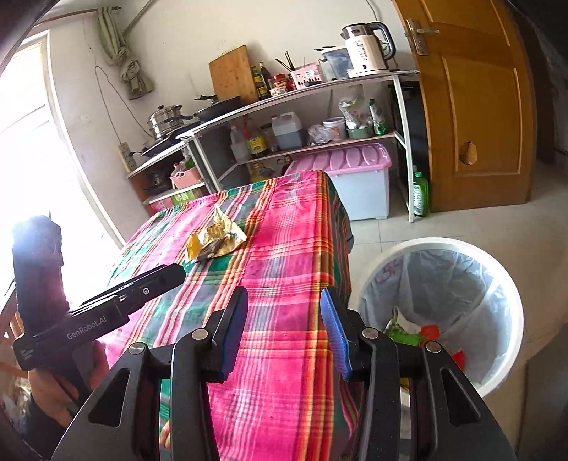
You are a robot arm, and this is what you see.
1. Estimate how far the point at (276, 300) lies from the point at (416, 317) in the physical scene.
roughly 29.3 centimetres
2. The point at (416, 317) is how far from the camera?
Close to 34.1 centimetres.
3. I want to know how far the point at (163, 204) is from the camera.
About 140.5 centimetres.
4. camera distance: the point at (276, 300) less than the point at (301, 84)? Return a boolean.
True
5. For this photo, is the point at (169, 140) or the point at (299, 195) closer to the camera?
It's the point at (299, 195).
6. If I'm looking through this camera, how far away is the point at (384, 347)?
I'd say 6.6 centimetres.
